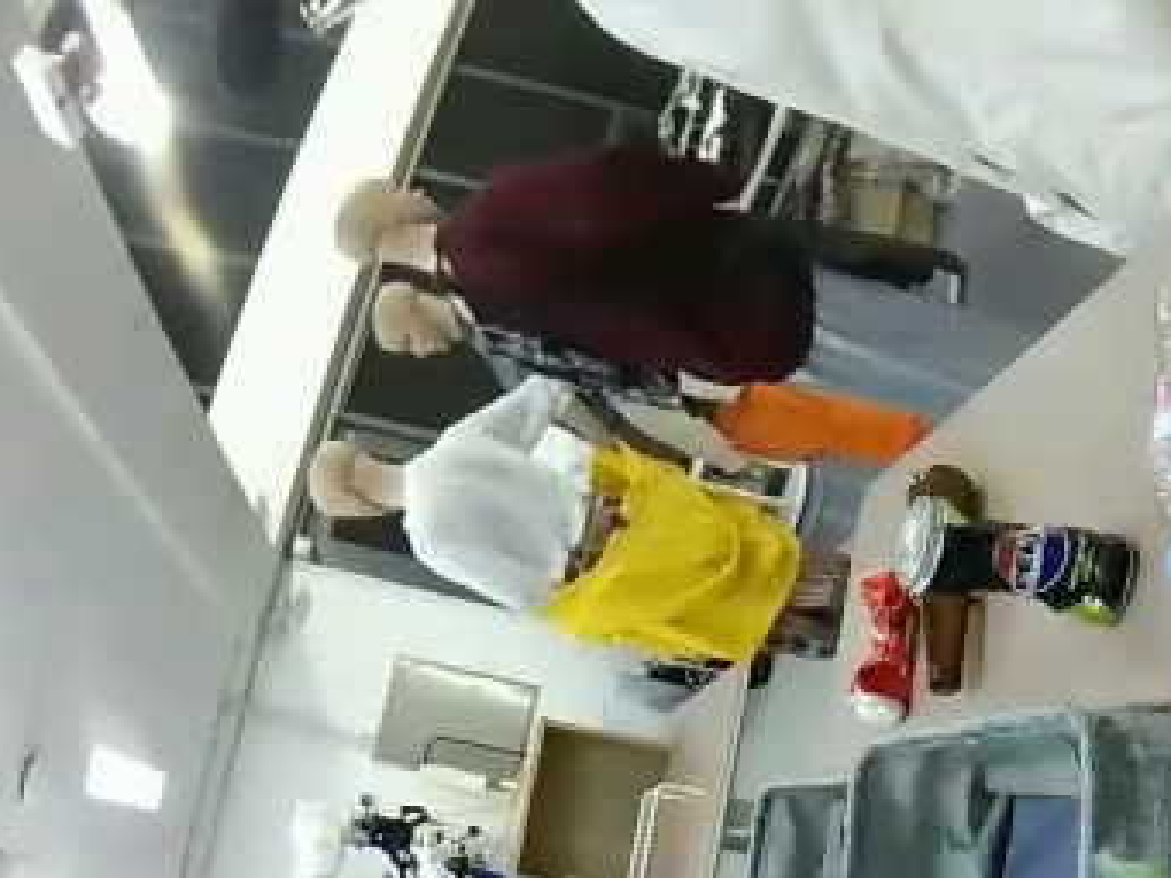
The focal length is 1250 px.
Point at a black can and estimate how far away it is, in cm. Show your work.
Pixel: (1076, 569)
Edge pixels: (899, 542), (1133, 581)
Size in pixels = √((1133 - 899)² + (581 - 542)²) = 237 px
Physical size ≈ 13.9 cm
Distance from the camera = focal length · physical size / size in pixels = 1250 · 13.9 / 237 = 73.3 cm
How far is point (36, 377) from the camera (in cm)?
288.1
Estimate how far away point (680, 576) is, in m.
2.594
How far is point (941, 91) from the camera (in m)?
0.771
